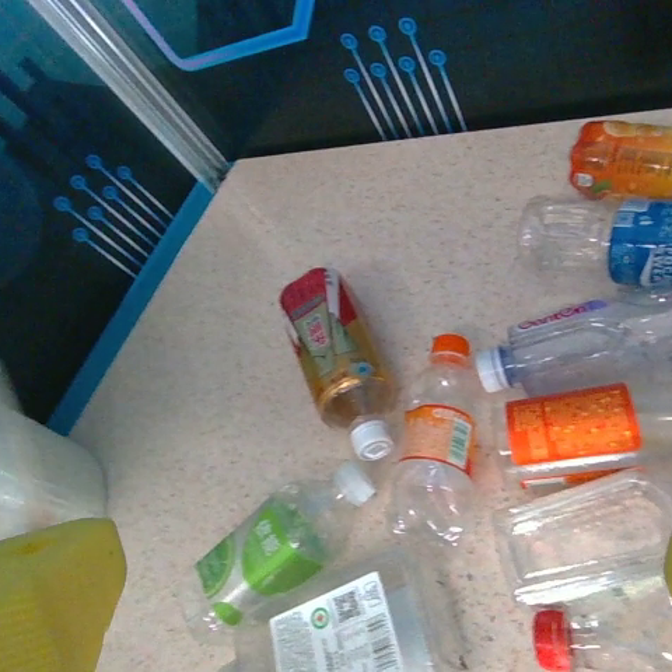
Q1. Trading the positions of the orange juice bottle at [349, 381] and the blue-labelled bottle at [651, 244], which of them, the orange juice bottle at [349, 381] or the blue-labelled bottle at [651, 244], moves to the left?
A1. the blue-labelled bottle

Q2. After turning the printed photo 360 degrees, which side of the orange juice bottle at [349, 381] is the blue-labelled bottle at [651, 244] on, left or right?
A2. right

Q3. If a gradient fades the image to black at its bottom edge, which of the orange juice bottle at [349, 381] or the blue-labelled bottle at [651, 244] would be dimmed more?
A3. the orange juice bottle

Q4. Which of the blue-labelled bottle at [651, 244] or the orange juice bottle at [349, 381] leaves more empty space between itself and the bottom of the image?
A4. the blue-labelled bottle

